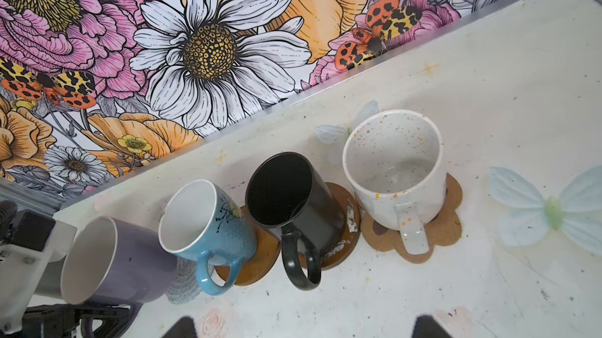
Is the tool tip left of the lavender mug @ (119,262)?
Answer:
nope
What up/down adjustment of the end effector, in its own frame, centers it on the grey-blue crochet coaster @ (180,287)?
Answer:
down: 23.9 cm
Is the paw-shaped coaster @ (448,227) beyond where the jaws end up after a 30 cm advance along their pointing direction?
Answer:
nope
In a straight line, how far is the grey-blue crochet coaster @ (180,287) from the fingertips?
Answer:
38.0 cm
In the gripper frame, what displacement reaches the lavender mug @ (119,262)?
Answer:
left: 19.1 cm, then down: 12.4 cm, then forward: 16.4 cm
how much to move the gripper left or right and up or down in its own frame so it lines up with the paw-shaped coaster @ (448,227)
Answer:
right: 15.4 cm, then down: 9.3 cm
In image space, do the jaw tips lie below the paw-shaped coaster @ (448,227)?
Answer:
yep
